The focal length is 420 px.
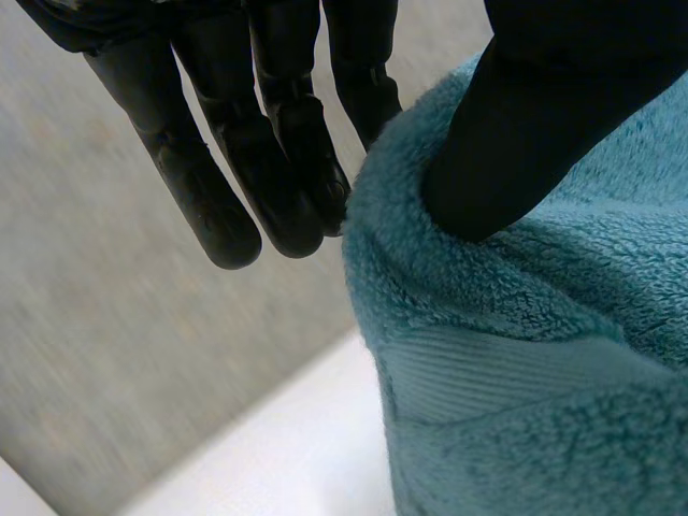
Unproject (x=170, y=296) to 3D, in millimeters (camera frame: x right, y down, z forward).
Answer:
(-230, 46, 554)

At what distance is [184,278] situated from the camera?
55.8 centimetres

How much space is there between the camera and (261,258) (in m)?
0.58

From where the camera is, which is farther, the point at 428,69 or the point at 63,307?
the point at 428,69

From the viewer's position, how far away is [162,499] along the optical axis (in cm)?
51.7

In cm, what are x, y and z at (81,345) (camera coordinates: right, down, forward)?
(-33.5, 10.7, 53.1)

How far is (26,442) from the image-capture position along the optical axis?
52.1cm

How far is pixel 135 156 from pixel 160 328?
0.23 metres

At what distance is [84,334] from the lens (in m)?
0.53

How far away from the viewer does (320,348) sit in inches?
23.99

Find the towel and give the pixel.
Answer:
(516, 356)

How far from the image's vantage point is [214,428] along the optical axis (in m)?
0.58

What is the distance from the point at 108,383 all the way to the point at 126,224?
0.21 meters

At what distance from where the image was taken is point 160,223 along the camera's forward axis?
547 millimetres

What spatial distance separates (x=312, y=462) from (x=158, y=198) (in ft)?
1.23

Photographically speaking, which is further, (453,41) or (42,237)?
(453,41)

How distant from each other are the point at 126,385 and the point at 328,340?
0.897 ft
